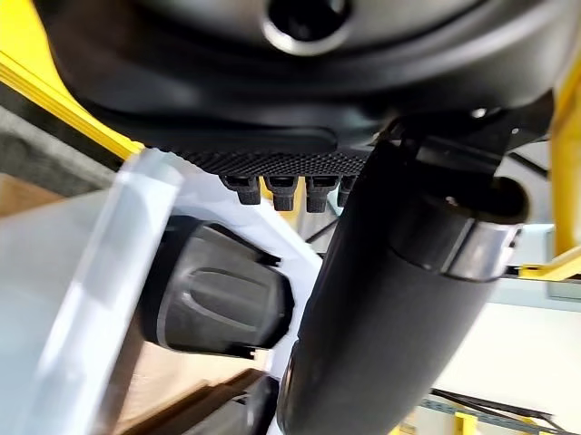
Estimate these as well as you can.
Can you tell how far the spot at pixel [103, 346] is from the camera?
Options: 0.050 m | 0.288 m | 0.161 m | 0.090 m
0.161 m
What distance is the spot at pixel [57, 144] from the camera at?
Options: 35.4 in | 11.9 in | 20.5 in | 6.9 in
20.5 in
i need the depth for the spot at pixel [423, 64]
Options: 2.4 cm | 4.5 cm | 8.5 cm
4.5 cm
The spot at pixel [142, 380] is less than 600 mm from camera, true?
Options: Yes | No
Yes
